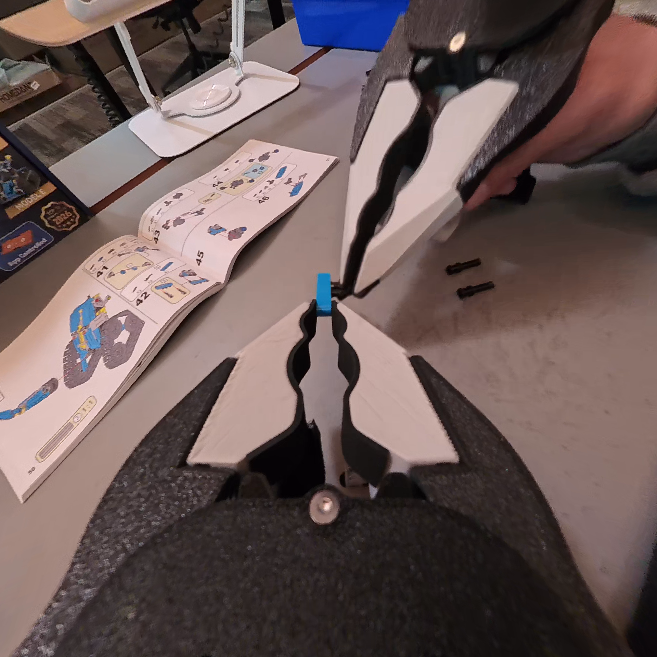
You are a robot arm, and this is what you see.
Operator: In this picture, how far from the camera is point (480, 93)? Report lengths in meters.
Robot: 0.112 m.
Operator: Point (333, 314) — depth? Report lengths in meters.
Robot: 0.131 m.
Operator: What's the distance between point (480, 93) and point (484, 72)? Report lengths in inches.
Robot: 0.4 in.
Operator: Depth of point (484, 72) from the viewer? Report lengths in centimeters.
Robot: 11.2 cm.
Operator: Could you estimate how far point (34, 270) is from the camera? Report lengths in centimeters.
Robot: 28.0 cm.
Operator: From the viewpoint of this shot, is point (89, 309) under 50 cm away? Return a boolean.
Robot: True
